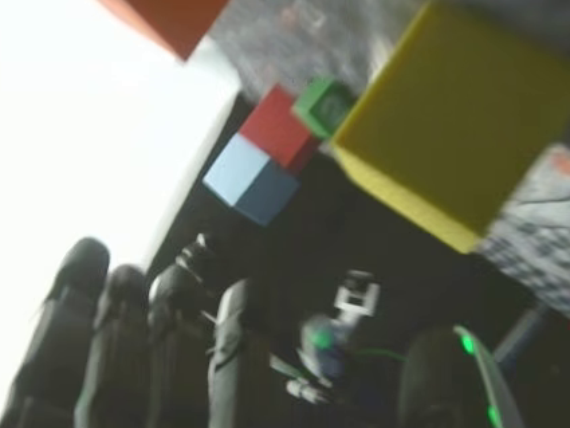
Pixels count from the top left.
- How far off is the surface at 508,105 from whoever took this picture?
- 12.6 centimeters.
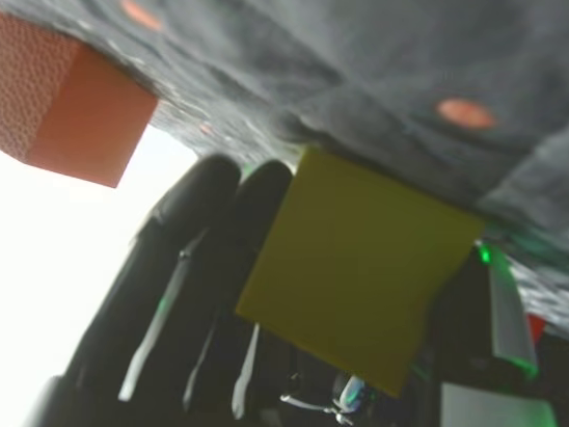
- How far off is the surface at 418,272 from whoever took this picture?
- 9.1 centimeters.
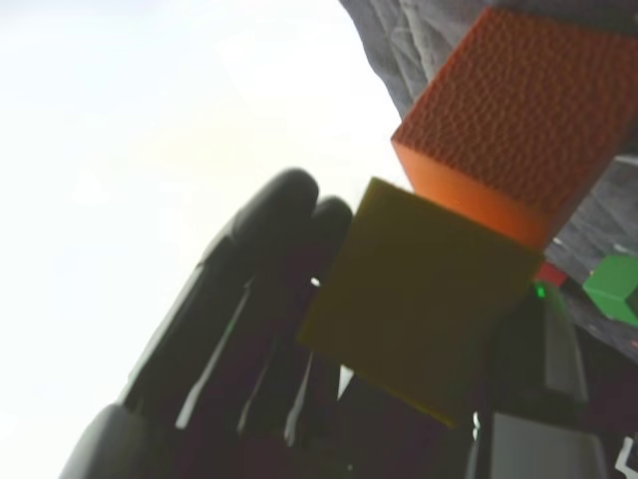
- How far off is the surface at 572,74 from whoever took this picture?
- 8.0 centimeters.
